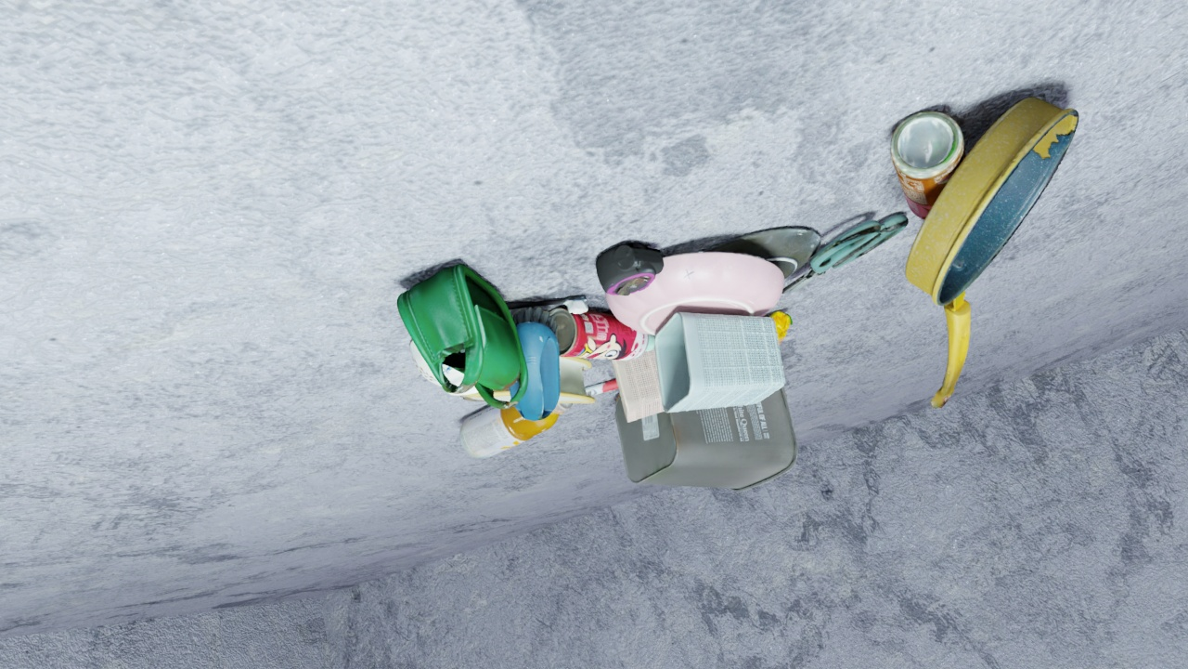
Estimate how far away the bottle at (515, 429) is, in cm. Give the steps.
Edges: (465, 451), (560, 411)
True size across the line of sight ≈ 14.8 cm
Size in pixels = √((560 - 465)² + (451 - 411)²) = 103 px
Focal length ≈ 850 px
Depth = focal length × true size / size in pixels = 850 × 14.8 / 103 = 122.1 cm
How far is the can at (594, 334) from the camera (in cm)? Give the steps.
Edges: (553, 332), (648, 337)
True size across the line of sight ≈ 10.8 cm
Size in pixels = √((648 - 553)² + (337 - 332)²) = 95 px
Depth = focal length × true size / size in pixels = 850 × 10.8 / 95 = 96.6 cm
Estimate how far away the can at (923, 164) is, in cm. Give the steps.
Edges: (925, 110), (924, 217)
True size across the line of sight ≈ 9.6 cm
Size in pixels = √((925 - 924)² + (217 - 110)²) = 107 px
Depth = focal length × true size / size in pixels = 850 × 9.6 / 107 = 76.3 cm
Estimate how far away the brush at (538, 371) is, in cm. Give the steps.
Edges: (536, 308), (539, 420)
True size across the line of sight ≈ 11.6 cm
Size in pixels = √((539 - 536)² + (420 - 308)²) = 112 px
Depth = focal length × true size / size in pixels = 850 × 11.6 / 112 = 88.0 cm
